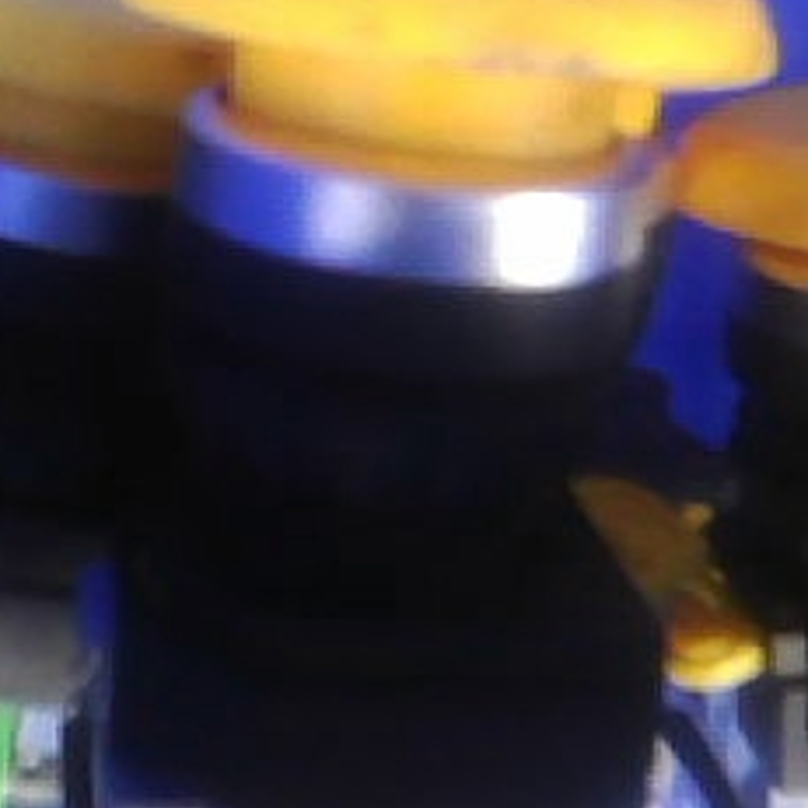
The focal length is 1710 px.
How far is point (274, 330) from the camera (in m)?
0.100
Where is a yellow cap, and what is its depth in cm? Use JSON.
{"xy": [61, 82], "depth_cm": 11.8}
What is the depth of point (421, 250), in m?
0.096
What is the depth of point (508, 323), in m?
0.097
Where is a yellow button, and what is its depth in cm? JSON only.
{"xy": [393, 29], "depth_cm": 9.5}
